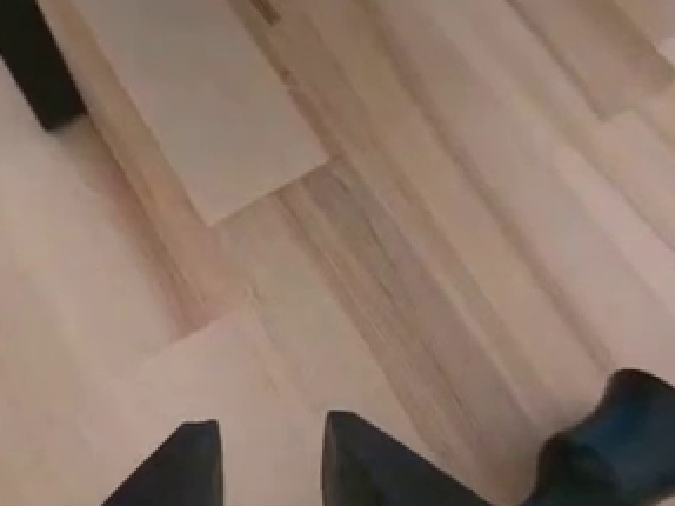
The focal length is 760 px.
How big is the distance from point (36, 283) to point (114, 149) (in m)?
0.048

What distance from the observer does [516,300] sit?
0.701ft

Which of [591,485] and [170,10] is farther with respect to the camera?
[170,10]

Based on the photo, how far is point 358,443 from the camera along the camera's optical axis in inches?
3.66

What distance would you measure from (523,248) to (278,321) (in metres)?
0.069

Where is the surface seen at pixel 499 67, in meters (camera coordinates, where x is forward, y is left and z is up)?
(0.240, -0.046, 0.054)

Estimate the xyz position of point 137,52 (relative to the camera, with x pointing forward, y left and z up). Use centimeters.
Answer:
(24.2, 6.4, 6.4)

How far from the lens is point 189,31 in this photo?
24.5cm

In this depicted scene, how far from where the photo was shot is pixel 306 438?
7.83 inches

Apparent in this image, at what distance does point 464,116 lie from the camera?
0.768ft

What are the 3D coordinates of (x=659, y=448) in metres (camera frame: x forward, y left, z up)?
(0.174, -0.068, -0.042)

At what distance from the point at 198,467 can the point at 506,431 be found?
13.5 cm

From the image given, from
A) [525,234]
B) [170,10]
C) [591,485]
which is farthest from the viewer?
[170,10]

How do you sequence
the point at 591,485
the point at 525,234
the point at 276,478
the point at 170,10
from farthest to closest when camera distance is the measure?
1. the point at 170,10
2. the point at 525,234
3. the point at 276,478
4. the point at 591,485

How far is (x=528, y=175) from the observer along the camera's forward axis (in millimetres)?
227

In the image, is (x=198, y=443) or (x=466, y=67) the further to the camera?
(x=466, y=67)

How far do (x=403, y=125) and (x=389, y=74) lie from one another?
0.059 feet

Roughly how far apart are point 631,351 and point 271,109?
0.120 m

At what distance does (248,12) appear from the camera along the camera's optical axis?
248mm

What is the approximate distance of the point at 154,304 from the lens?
0.694 feet

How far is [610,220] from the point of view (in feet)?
0.731

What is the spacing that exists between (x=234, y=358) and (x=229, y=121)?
0.074 meters

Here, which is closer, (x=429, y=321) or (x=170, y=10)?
(x=429, y=321)
